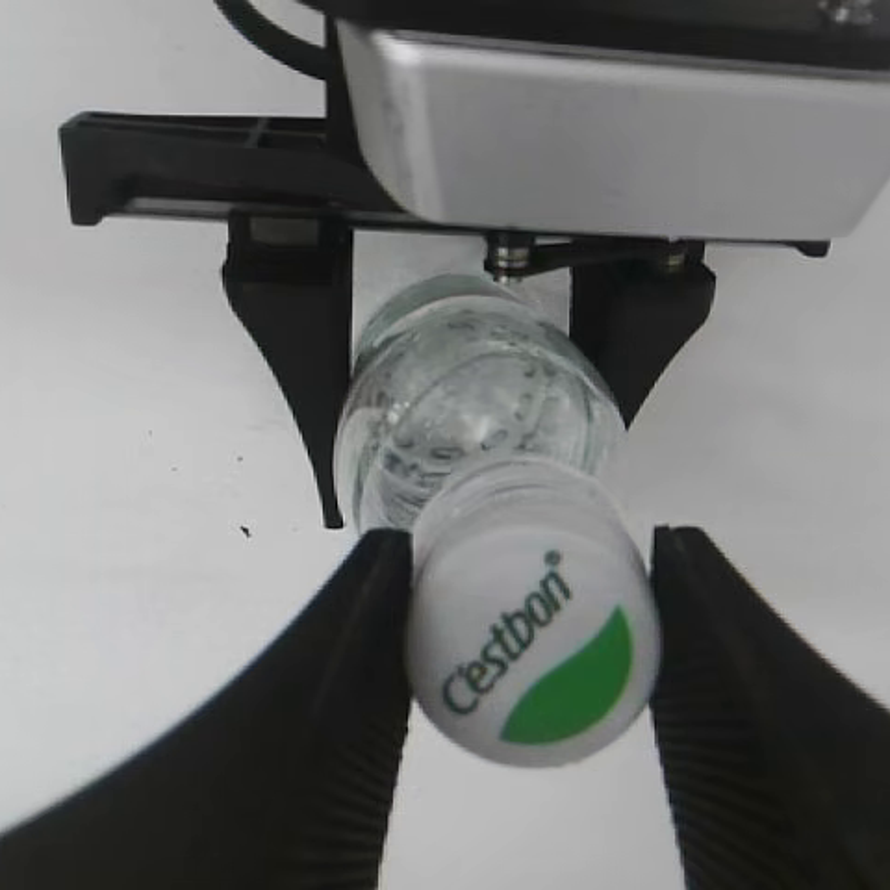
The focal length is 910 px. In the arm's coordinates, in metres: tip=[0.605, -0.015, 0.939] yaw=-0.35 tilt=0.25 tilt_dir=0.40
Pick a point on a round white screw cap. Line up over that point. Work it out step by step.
Round white screw cap: at (529, 640)
Where the gripper would land: (535, 601)
Gap right in the image ≈ -0.004 m
Gap up in the image ≈ 0.003 m
Image right, in the arm's axes = (cos(yaw), sin(yaw)) = (cos(-0.35), sin(-0.35)) = (0.939, -0.343)
Image up, in the arm's axes = (-sin(yaw), cos(yaw)) = (0.343, 0.939)
Move = gap right * image right + gap up * image up = -0.004 * (0.939, -0.343) + 0.003 * (0.343, 0.939) = (-0.003, 0.004) m
Target = tip + move = (0.605, -0.015) + (-0.003, 0.004) = (0.602, -0.011) m
Length of the move = sqrt((-0.003)^2 + 0.004^2) = 0.005 m
Lined up already (within 0.02 m)? 0.005 < 0.02, so yes
